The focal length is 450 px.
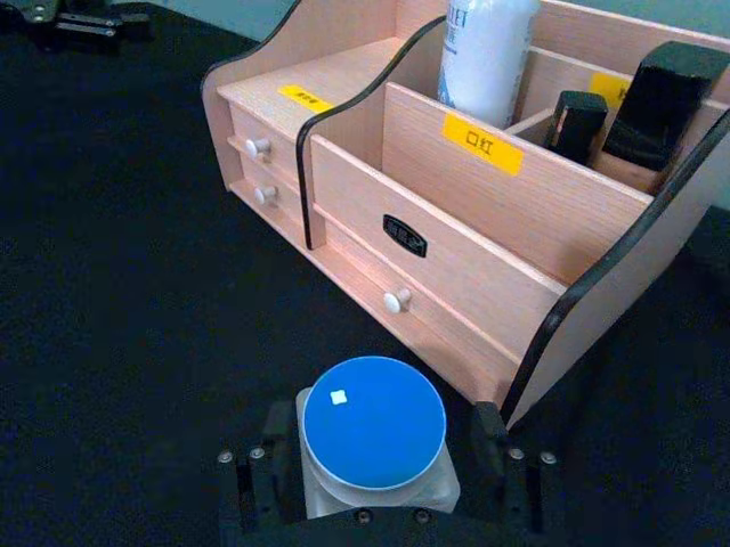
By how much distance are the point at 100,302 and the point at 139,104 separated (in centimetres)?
29.4

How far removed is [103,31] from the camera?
312 mm

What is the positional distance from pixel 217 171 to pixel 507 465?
0.340 m

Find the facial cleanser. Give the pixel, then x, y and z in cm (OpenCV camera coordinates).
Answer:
(485, 58), at (6.1, -10.8, 22.3)

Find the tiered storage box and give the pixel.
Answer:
(479, 228)

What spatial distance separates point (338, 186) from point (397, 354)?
0.101 metres

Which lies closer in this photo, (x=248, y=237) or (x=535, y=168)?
(x=535, y=168)

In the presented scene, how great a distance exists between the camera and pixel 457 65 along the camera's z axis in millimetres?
232

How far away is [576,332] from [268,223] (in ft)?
0.749

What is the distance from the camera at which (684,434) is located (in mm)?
216

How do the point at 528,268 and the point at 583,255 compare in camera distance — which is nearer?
the point at 528,268

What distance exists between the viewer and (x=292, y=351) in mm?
256

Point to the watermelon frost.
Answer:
(375,427)

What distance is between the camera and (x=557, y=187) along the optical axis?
0.680 feet

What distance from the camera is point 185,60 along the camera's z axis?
1.883ft

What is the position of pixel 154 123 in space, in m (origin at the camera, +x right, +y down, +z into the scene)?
(-0.210, -0.152, 0.451)

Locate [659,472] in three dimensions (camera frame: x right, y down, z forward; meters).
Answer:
(0.137, 0.091, 0.204)

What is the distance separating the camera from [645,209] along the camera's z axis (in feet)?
0.594

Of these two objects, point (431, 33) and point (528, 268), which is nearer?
point (528, 268)

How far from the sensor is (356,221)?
0.827 feet
